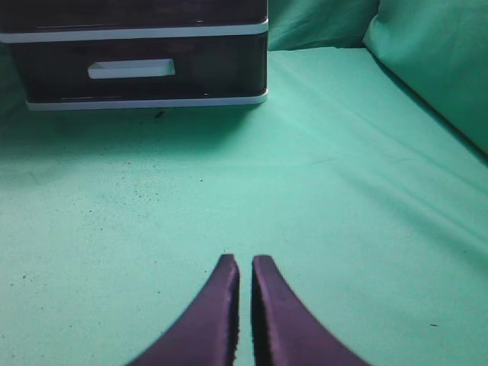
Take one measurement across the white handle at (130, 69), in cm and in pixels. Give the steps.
Physical span ≈ 10.7 cm
Edge pixels: (88, 71), (174, 67)
Span in the image = √((174 - 88)² + (71 - 67)²) = 86 px
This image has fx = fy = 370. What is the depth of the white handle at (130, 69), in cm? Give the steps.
Depth = focal length × physical span / span in the image = 370 × 10.7 / 86 = 46.0 cm
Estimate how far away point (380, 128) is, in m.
0.459
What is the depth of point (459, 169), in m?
0.390
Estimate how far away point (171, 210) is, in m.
0.359
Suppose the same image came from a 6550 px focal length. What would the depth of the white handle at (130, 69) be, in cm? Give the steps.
Depth = focal length × physical span / span in the image = 6550 × 10.7 / 86 = 814.9 cm
